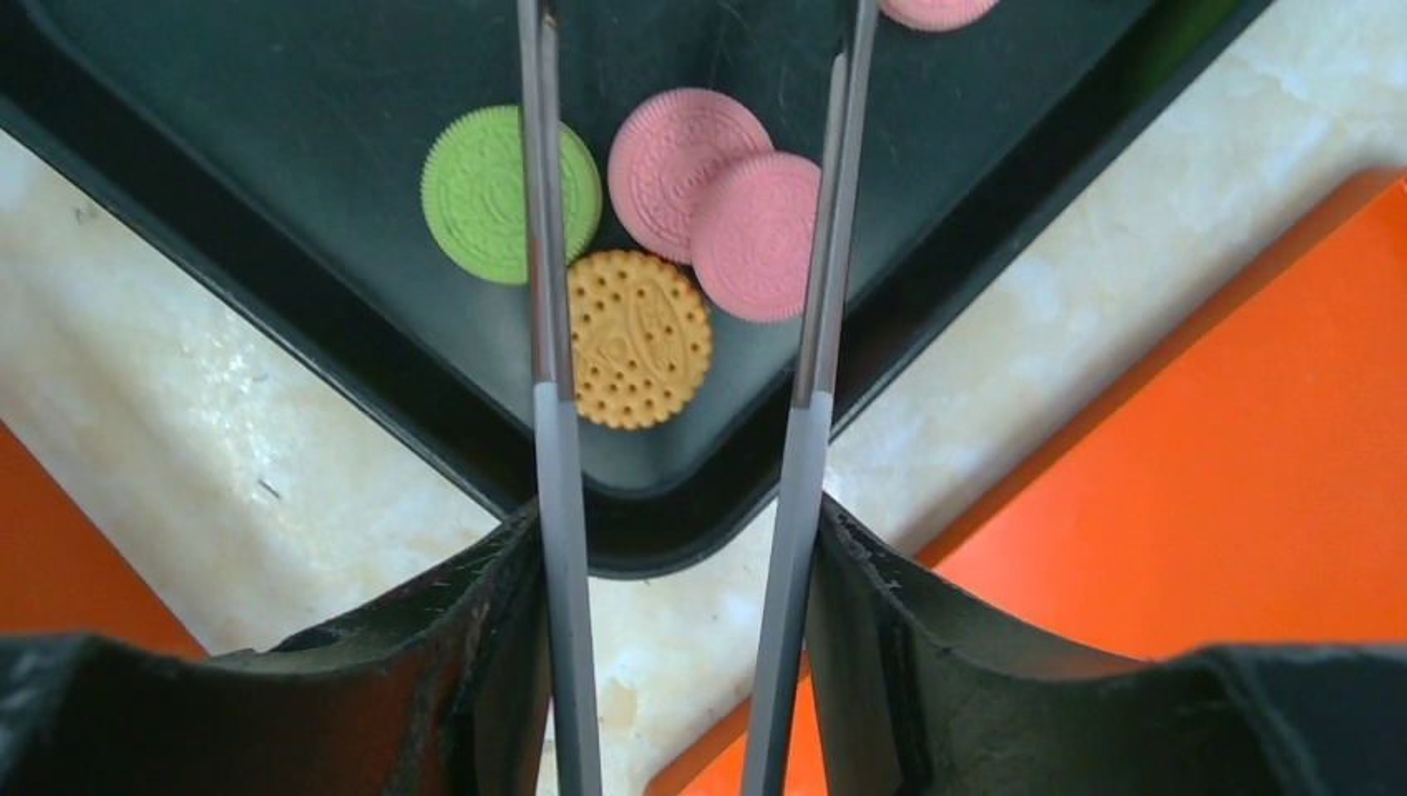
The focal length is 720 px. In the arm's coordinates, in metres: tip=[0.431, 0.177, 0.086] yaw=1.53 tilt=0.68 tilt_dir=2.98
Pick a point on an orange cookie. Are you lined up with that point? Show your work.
Orange cookie: pixel (642, 332)
Going straight down, the gripper lands at: (667, 431)
Error right in the image ~ -0.007 m
Error up in the image ~ 0.030 m
Image right, in the arm's axes = (cos(yaw), sin(yaw)) = (cos(1.53), sin(1.53)) = (0.041, 0.999)
Image up, in the arm's axes = (-sin(yaw), cos(yaw)) = (-0.999, 0.041)
Move = error right * image right + error up * image up = -0.007 * (0.041, 0.999) + 0.030 * (-0.999, 0.041) = (-0.030, -0.006) m
New position = tip + move = (0.431, 0.177) + (-0.030, -0.006) = (0.401, 0.171) m
Length of the move = sqrt((-0.030)**2 + (-0.006)**2) = 0.031 m
Lined up (within 0.02 m)? 0.031 >= 0.02, so no
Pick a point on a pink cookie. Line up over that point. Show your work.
Pink cookie: pixel (691, 131)
Going straight down, the gripper lands at: (667, 431)
Error right in the image ~ 0.006 m
Error up in the image ~ 0.081 m
Image right, in the arm's axes = (cos(yaw), sin(yaw)) = (cos(1.53), sin(1.53)) = (0.041, 0.999)
Image up, in the arm's axes = (-sin(yaw), cos(yaw)) = (-0.999, 0.041)
Move = error right * image right + error up * image up = 0.006 * (0.041, 0.999) + 0.081 * (-0.999, 0.041) = (-0.081, 0.009) m
New position = tip + move = (0.431, 0.177) + (-0.081, 0.009) = (0.350, 0.186) m
Length of the move = sqrt((-0.081)**2 + 0.009**2) = 0.081 m
Lined up before moving (within 0.02 m)? 0.081 >= 0.02, so no
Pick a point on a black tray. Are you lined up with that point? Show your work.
Black tray: pixel (241, 116)
Going straight down, the gripper lands at: (667, 431)
Error right in the image ~ -0.109 m
Error up in the image ~ 0.084 m
Image right, in the arm's axes = (cos(yaw), sin(yaw)) = (cos(1.53), sin(1.53)) = (0.041, 0.999)
Image up, in the arm's axes = (-sin(yaw), cos(yaw)) = (-0.999, 0.041)
Move = error right * image right + error up * image up = -0.109 * (0.041, 0.999) + 0.084 * (-0.999, 0.041) = (-0.088, -0.105) m
New position = tip + move = (0.431, 0.177) + (-0.088, -0.105) = (0.343, 0.072) m
Length of the move = sqrt((-0.088)**2 + (-0.105)**2) = 0.137 m
Lined up (within 0.02 m)? 0.137 >= 0.02, so no
